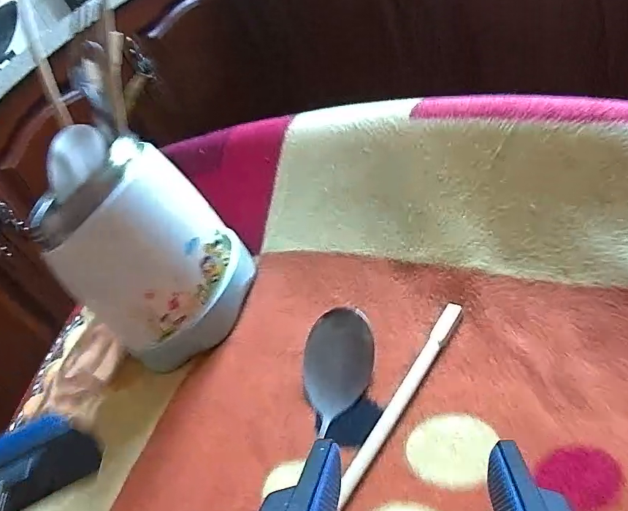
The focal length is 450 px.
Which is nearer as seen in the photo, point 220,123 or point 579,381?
point 579,381

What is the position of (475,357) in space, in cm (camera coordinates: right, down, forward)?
(7.0, 4.4, 18.5)

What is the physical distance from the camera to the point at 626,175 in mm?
170

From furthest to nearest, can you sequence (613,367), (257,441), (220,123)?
(220,123), (257,441), (613,367)

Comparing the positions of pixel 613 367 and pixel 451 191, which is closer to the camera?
pixel 613 367

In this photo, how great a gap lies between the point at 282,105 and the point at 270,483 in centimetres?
109.3

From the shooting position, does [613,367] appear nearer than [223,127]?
Yes

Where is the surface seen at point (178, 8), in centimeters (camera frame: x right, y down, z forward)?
(-32.1, -55.4, 86.7)

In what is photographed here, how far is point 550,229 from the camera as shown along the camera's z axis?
192mm

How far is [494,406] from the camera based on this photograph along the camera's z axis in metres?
0.165

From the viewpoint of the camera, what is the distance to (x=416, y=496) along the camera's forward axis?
15.4 centimetres

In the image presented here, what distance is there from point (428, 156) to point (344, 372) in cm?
12.3

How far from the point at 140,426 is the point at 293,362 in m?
0.114

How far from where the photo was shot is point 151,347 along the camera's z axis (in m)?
0.262

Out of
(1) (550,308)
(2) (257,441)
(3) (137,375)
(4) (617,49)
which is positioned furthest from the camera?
(4) (617,49)

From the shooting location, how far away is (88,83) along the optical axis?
239mm

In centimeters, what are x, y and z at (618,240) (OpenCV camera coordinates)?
(13.4, -1.2, 17.0)

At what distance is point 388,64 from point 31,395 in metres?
0.949

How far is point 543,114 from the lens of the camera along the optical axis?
20.0 centimetres

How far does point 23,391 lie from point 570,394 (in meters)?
0.883

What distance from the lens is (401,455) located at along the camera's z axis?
0.169 m

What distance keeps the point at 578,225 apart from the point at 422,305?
86mm

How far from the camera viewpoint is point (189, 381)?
26.1 centimetres
